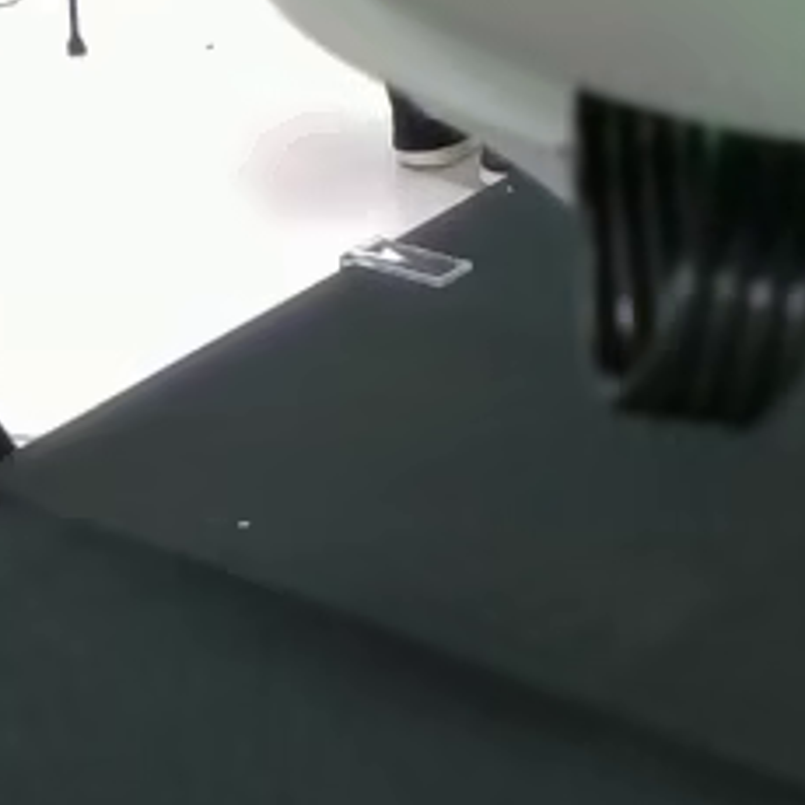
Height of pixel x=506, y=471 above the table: 0 inches
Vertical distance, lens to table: 12 inches
